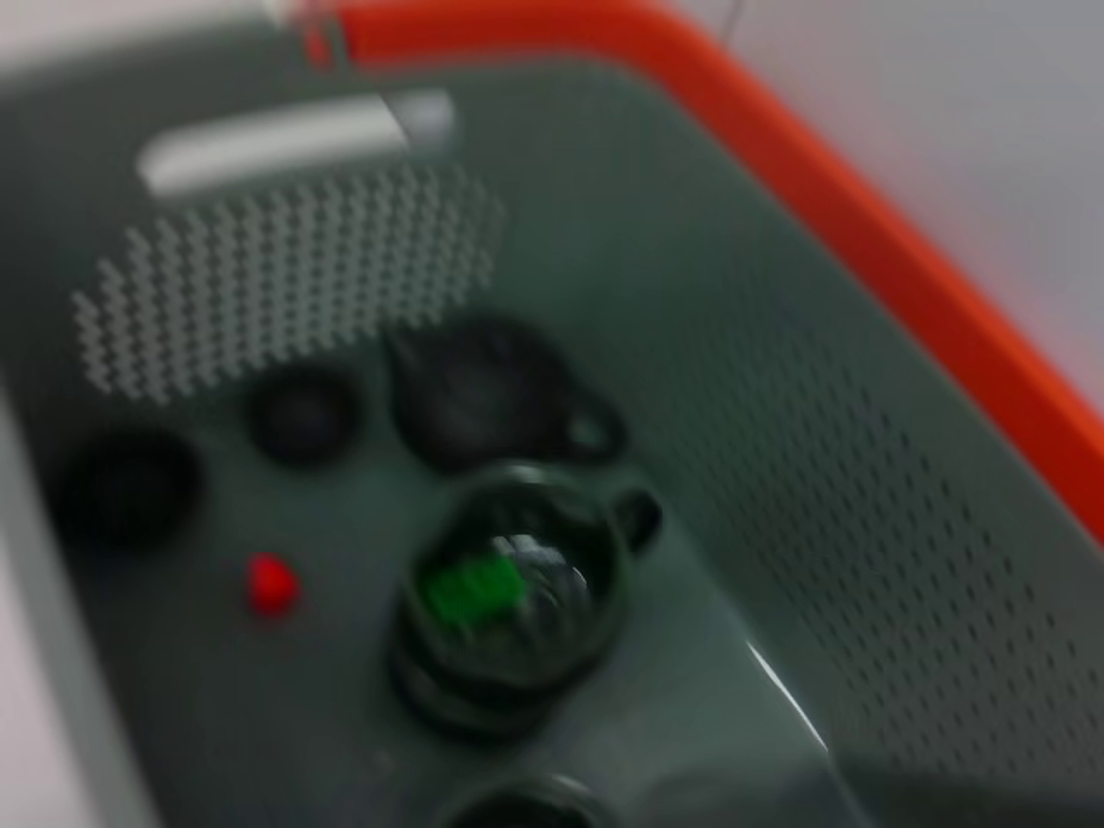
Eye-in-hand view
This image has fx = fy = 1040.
- Check whether the small red block seen at [266, 582] measures more than 41 millimeters from side to side. Yes or no?
= No
- What's the depth of the small red block seen at [266, 582] in this frame? I need it in millimeters. No need to be exact.
= 398
